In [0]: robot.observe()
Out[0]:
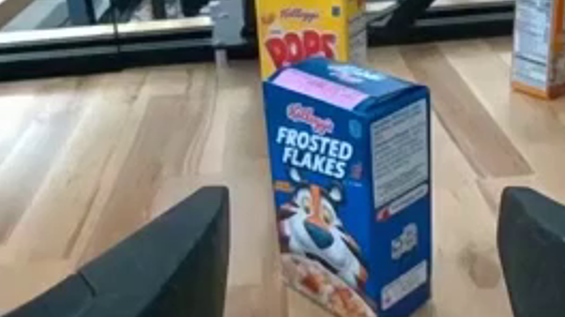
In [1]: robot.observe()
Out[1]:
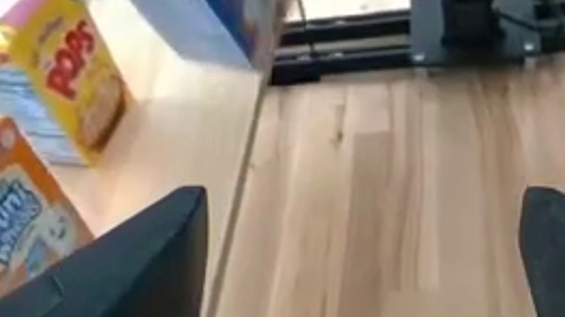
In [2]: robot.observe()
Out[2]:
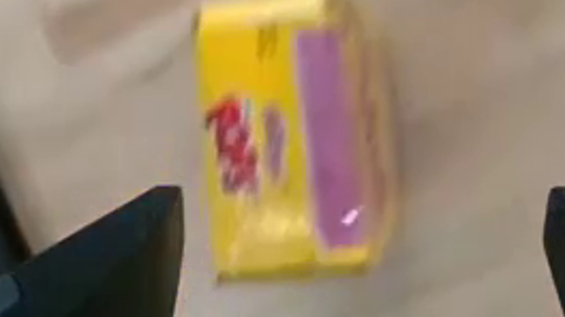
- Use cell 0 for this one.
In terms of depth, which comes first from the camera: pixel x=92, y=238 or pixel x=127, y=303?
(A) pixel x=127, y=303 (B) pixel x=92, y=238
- (A) pixel x=127, y=303
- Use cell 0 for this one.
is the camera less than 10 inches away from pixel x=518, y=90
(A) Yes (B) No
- (B) No
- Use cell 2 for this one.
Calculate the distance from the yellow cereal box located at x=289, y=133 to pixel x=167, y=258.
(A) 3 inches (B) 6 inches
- (A) 3 inches
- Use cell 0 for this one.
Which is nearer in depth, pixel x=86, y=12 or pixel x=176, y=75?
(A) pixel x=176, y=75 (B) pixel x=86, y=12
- (A) pixel x=176, y=75
